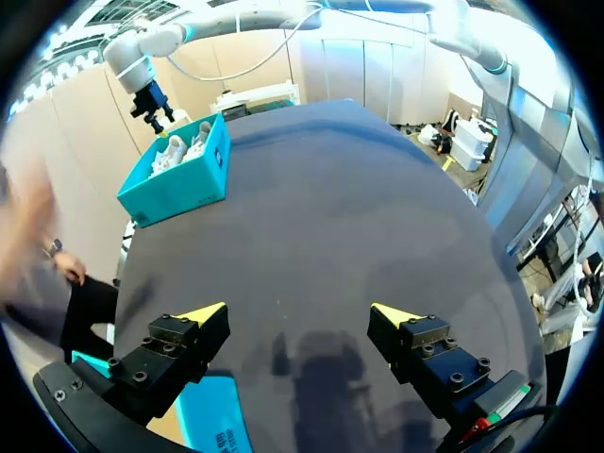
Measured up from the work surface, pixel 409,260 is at 0.0 cm.
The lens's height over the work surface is 31.3 cm.
